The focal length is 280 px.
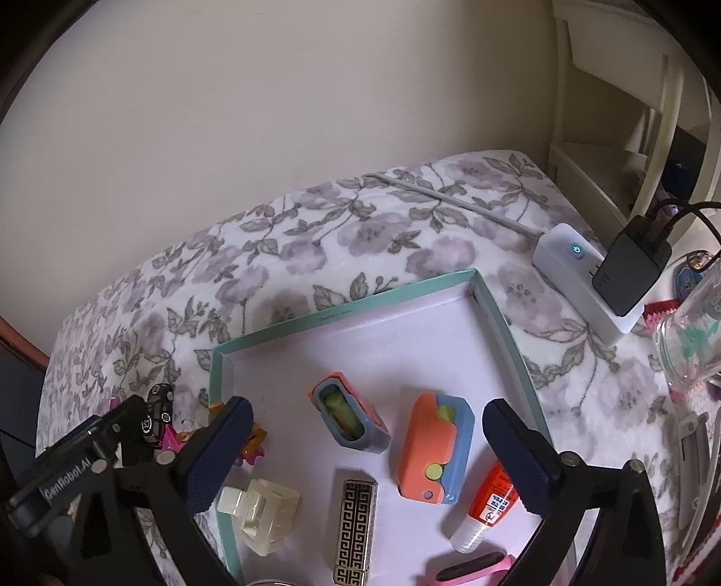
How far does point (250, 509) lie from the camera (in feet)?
0.47

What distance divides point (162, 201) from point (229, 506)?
1.460 ft

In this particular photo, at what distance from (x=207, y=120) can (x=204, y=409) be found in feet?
1.18

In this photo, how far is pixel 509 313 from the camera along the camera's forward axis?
0.20 meters

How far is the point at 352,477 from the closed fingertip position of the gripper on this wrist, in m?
0.08

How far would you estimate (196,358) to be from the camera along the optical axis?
251 millimetres

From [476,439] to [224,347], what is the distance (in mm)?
209

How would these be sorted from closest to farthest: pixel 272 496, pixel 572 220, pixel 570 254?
pixel 272 496
pixel 570 254
pixel 572 220

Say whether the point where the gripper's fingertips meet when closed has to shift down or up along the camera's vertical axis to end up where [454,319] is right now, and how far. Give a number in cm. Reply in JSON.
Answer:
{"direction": "up", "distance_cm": 3.5}

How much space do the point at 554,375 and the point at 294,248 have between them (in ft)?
0.91

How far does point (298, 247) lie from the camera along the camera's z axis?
291mm

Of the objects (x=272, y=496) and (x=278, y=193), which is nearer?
(x=272, y=496)

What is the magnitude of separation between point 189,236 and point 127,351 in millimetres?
212

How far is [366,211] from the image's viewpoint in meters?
0.30

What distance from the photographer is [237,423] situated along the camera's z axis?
9.1 centimetres

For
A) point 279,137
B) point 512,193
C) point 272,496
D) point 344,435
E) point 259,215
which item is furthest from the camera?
point 259,215

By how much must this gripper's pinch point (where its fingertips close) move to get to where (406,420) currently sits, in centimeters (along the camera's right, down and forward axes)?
(2.7, 3.4, 5.0)

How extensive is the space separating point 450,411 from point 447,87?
38.0 centimetres

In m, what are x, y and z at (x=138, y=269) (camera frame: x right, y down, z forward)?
(-0.434, -0.091, 0.392)

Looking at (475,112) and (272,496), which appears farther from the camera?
(475,112)

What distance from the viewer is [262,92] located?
247 mm

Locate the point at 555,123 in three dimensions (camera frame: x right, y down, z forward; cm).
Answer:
(29.6, -30.3, 27.5)

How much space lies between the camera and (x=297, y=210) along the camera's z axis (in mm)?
330

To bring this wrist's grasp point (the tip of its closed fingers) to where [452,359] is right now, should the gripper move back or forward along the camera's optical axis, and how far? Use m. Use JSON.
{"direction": "forward", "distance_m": 0.064}

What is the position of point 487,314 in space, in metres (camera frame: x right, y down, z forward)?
(0.092, -0.002, 0.195)

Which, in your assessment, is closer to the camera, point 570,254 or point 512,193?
point 570,254

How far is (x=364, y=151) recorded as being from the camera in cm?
33.6
